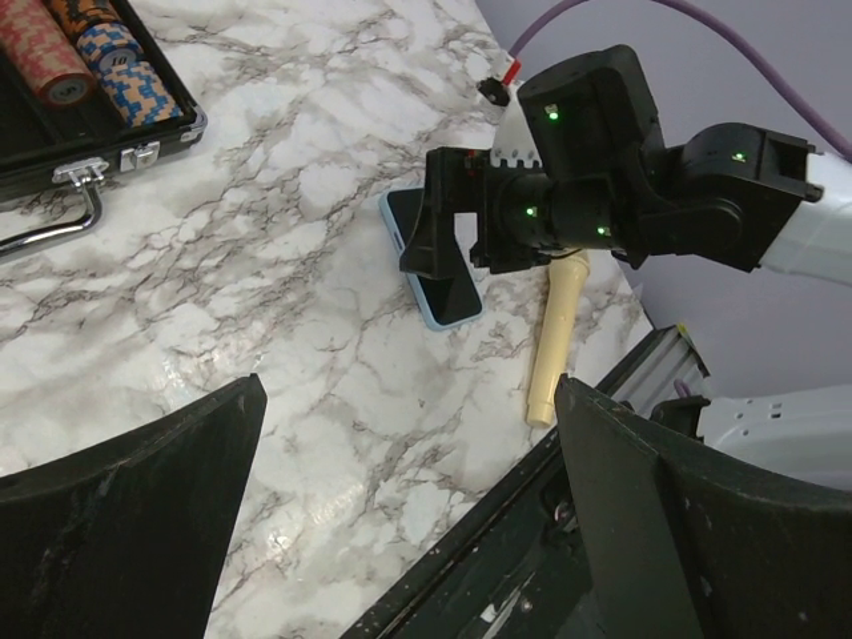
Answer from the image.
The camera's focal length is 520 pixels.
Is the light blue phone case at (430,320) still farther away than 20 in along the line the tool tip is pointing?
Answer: no
